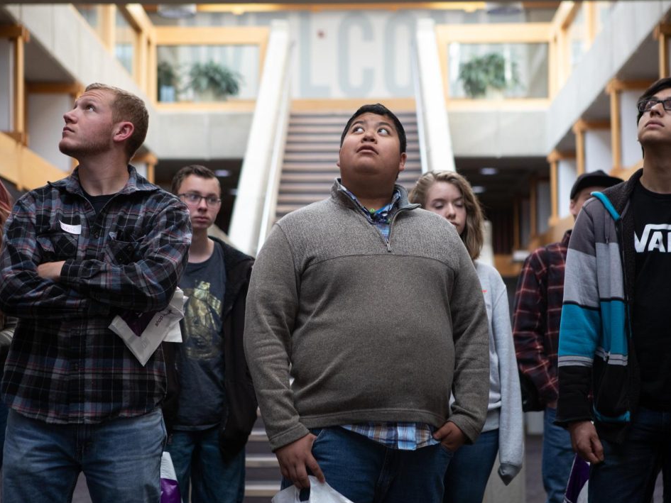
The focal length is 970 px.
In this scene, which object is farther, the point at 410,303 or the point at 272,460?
the point at 272,460

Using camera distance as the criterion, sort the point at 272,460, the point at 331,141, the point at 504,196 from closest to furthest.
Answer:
the point at 272,460 < the point at 331,141 < the point at 504,196

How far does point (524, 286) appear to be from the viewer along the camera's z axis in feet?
15.4

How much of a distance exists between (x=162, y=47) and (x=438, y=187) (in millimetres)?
16007

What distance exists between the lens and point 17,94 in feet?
39.1

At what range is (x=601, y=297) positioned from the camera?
2.89 meters

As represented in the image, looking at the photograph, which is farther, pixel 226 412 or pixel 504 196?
pixel 504 196

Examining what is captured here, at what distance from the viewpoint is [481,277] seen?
4008 millimetres

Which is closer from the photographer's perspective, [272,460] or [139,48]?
[272,460]

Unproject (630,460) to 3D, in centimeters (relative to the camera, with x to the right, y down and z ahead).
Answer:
(85, 60, 277)

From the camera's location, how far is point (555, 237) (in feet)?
54.4

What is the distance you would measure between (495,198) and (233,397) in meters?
20.1

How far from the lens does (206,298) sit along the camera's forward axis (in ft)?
14.0

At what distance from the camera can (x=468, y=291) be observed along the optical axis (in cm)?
299

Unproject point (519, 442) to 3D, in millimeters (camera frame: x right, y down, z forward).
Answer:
(675, 701, 3537)

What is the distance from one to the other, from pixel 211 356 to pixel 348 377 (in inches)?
64.2

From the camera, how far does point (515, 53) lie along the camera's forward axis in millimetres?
18277

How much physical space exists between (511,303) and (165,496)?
493 inches

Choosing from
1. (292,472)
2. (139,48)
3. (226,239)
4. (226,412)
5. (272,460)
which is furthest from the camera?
(139,48)

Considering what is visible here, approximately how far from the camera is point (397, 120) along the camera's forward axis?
3.05 meters

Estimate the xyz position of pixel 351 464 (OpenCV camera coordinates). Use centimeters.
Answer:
(4, 58, 265)

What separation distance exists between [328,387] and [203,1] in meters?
7.21

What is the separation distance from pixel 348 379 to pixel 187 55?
16808mm
